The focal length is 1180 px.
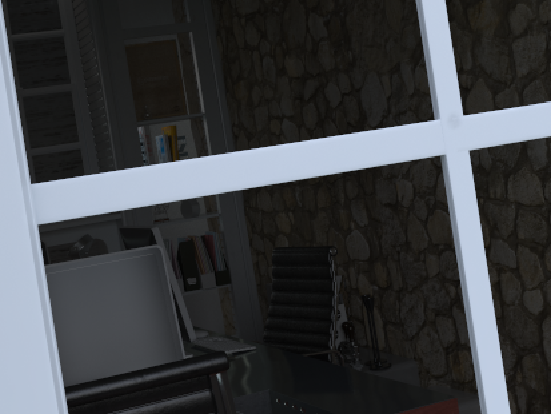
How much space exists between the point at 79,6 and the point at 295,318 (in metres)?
2.71

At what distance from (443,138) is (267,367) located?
3.09 meters

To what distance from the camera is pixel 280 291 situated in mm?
4734

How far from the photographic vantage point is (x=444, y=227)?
14.8ft

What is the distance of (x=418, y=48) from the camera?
4.47 m

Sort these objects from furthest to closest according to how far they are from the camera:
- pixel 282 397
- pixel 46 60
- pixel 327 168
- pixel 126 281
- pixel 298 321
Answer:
pixel 46 60 → pixel 298 321 → pixel 282 397 → pixel 126 281 → pixel 327 168

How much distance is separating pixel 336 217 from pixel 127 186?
478 cm

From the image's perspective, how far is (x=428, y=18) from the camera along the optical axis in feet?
2.44

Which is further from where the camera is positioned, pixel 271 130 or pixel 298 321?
pixel 271 130

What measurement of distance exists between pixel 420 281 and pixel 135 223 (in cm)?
211

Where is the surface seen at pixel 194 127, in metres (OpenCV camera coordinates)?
(-0.49, -0.49, 7.21)

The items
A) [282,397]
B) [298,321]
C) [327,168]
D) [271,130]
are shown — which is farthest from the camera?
[271,130]

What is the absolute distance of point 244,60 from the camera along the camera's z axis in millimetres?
6220

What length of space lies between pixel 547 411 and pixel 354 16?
1.83 meters

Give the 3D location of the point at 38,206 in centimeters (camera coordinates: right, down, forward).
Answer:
(-13, 0, 65)

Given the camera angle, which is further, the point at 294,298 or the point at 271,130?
the point at 271,130

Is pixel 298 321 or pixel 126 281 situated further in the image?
pixel 298 321

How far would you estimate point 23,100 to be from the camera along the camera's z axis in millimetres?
6552

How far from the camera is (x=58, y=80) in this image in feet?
21.7

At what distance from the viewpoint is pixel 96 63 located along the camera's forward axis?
20.8ft

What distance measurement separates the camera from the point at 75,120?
666 centimetres

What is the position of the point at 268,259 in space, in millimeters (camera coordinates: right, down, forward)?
(-34, 282, 6389)

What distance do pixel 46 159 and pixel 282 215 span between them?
144cm
